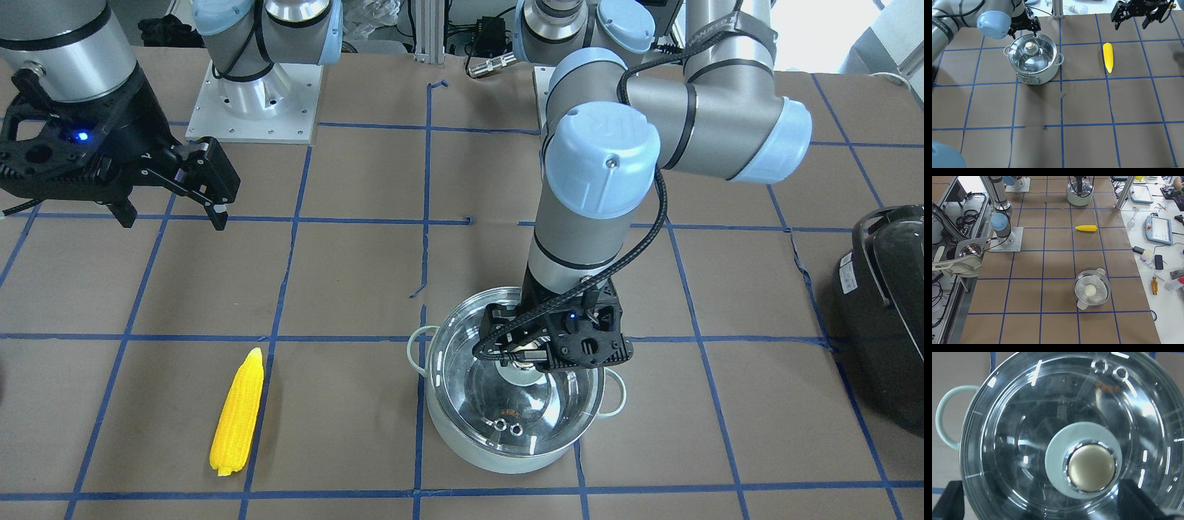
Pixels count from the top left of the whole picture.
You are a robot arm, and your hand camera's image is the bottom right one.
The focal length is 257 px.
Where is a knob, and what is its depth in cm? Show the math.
Pixel: (1091, 466)
Opposite edges: (1074, 484), (1108, 451)
Size in pixels = √((1108 - 1074)² + (484 - 451)²) = 47 px
Real size ≈ 3.8 cm
Distance from the camera = focal length · real size / size in pixels = 257 · 3.8 / 47 = 20.8 cm
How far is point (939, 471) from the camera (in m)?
0.404
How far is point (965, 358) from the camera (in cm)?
38.9
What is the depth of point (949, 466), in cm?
40.3
